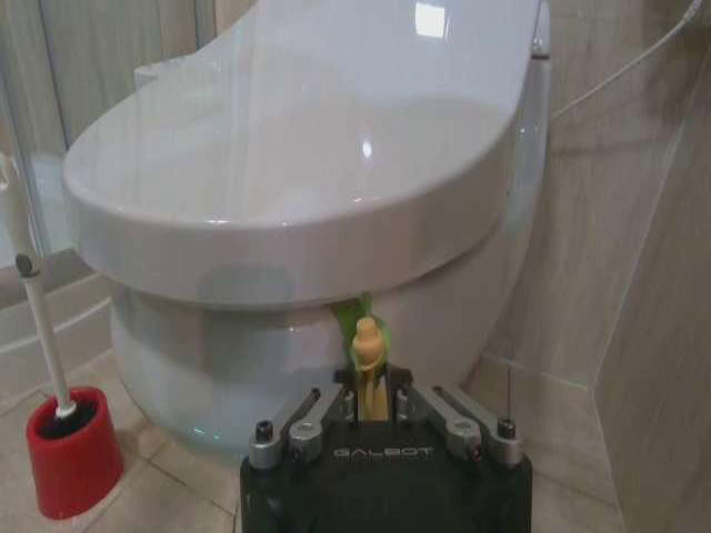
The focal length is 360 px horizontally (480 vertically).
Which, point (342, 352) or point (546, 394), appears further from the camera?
point (546, 394)

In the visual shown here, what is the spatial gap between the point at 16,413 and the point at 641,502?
0.921 metres

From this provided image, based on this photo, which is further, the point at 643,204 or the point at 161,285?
the point at 643,204

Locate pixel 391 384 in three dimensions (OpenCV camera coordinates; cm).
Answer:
(1.5, 4.2, 17.7)

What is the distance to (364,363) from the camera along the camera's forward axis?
17.4 cm

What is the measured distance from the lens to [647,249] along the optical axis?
23.37 inches

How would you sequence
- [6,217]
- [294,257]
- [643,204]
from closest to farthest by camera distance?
[294,257], [6,217], [643,204]

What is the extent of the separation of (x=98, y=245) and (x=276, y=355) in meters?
0.104

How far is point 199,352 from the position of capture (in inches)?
7.77

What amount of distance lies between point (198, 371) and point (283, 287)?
72 millimetres

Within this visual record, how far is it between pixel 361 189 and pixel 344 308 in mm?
46

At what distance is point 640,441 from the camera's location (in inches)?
21.03

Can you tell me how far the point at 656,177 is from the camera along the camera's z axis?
57.5cm

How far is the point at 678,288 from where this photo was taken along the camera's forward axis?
0.529m

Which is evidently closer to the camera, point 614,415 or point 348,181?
point 348,181

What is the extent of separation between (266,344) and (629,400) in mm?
656

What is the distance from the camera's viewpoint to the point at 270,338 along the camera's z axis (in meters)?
0.188

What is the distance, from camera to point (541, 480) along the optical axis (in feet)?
1.742

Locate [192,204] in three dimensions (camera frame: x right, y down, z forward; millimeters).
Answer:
(-83, -24, 178)

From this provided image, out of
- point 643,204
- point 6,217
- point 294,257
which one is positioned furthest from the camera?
point 643,204

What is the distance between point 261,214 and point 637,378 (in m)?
0.674

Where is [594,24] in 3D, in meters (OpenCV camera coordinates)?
(0.387, -0.303, 0.589)

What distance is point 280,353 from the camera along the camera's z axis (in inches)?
7.47
